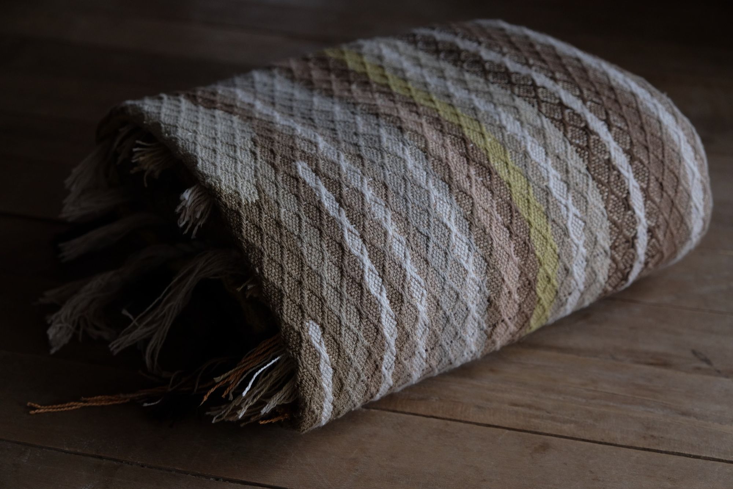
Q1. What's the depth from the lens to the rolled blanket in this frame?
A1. around 24.2 in

